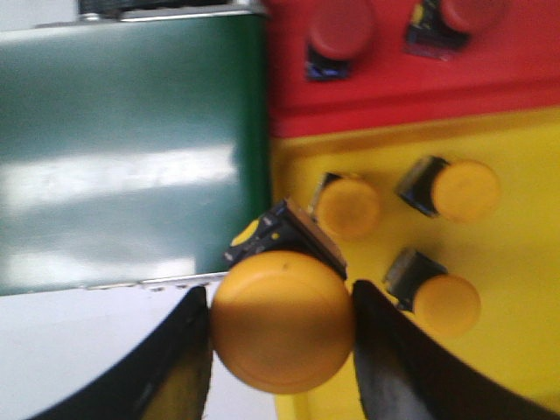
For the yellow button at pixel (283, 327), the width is 3cm.
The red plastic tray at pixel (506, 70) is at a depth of 31cm.
